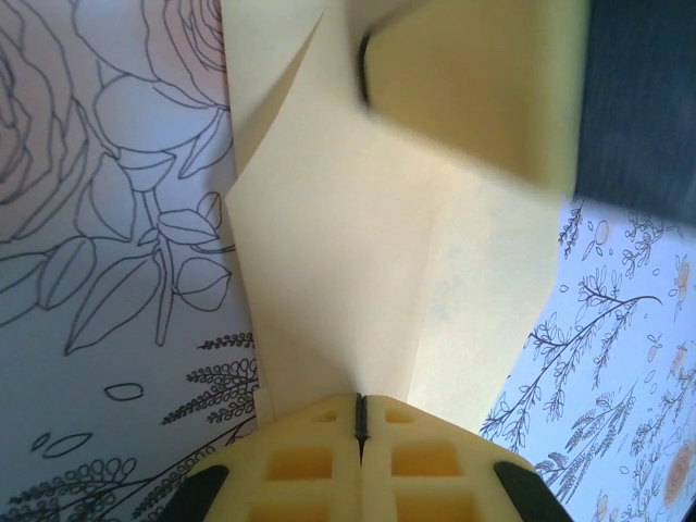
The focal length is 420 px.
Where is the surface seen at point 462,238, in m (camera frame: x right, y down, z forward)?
(0.028, -0.006, 0.105)

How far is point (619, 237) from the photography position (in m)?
0.158

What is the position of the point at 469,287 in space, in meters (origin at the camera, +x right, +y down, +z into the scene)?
(0.031, 0.007, 0.110)

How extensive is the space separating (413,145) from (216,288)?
1.96 inches

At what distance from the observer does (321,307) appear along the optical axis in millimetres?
84

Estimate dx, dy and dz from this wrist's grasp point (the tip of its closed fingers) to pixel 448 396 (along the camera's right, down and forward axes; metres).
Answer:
(0.024, 0.002, 0.020)

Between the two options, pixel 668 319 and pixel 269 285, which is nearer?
pixel 269 285

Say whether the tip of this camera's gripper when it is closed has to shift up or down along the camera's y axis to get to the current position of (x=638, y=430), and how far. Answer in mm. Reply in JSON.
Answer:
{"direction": "down", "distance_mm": 48}

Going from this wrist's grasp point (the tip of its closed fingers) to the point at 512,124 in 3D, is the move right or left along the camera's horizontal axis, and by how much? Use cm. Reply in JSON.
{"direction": "right", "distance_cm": 2.0}

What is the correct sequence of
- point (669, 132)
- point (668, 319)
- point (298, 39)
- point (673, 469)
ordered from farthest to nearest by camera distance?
point (673, 469)
point (668, 319)
point (298, 39)
point (669, 132)

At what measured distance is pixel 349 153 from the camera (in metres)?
0.082

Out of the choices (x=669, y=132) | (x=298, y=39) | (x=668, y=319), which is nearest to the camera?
(x=669, y=132)

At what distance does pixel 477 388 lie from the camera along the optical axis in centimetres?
12.1

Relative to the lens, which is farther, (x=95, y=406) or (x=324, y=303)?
(x=324, y=303)

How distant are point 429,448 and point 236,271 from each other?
0.044 metres

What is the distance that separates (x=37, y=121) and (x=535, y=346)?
13.7 centimetres

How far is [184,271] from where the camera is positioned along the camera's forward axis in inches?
2.71

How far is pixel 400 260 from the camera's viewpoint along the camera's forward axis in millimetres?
94

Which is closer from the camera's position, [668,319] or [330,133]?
[330,133]

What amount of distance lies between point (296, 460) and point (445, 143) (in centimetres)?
5.8

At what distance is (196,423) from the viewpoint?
74 mm

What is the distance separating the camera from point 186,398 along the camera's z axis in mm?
73

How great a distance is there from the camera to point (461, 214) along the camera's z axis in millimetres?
103

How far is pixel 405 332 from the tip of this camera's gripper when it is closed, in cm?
2.1

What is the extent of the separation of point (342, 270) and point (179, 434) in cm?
4.2

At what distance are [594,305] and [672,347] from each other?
0.098 meters

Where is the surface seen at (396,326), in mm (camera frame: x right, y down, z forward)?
(10, 15, 97)
